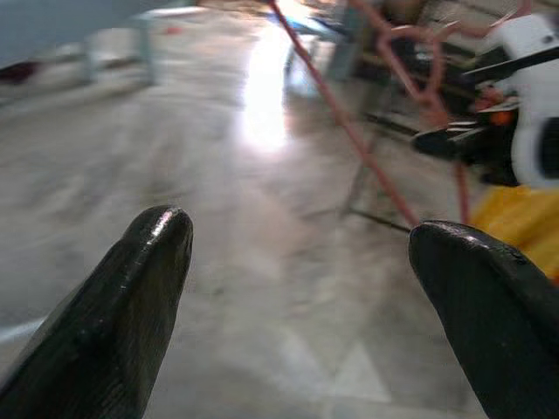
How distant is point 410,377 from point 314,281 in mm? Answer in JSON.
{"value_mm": 349}
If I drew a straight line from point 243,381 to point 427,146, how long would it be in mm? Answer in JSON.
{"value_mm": 741}
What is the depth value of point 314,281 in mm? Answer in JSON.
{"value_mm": 1043}
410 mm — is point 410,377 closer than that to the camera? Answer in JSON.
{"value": false}
